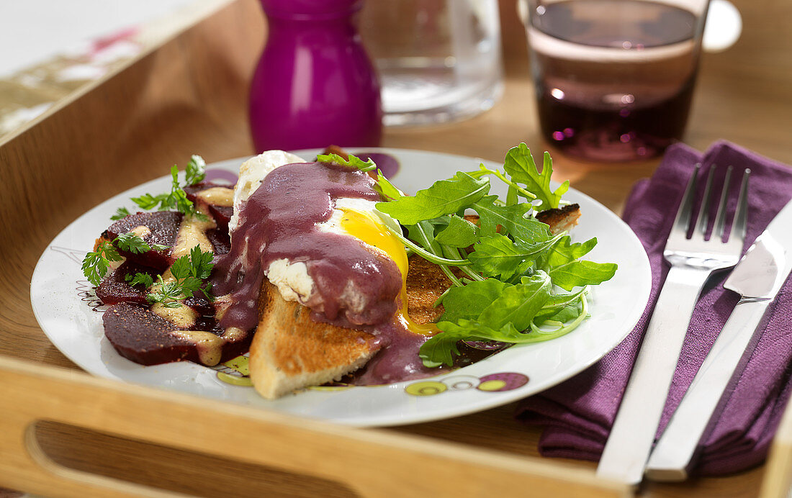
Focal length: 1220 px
- Quick one: depth of the silver fork? A rough figure will do.
- 552mm
- Estimate the distance from the camera to the toasted white bread slice at (340,347). A rough figure will do.
- 514mm
- Please give distance of the toasted white bread slice at (340,347) from the white plate at (358,405). A rough figure will do.
- 43mm
- Which one is less deep in the scene, the white plate at (358,405) or the point at (569,222)?
- the white plate at (358,405)
- Using depth, how far is the silver fork at (670,326) from the dark red beetroot slice at (156,337)? A rough figure will do.
- 228mm
- In this picture, how far from the camera is the point at (339,317)? A rough figure will do.
- 523mm
- Tell me the distance from the viewpoint to the point at (345,191). A rough figure will do.
- 570mm
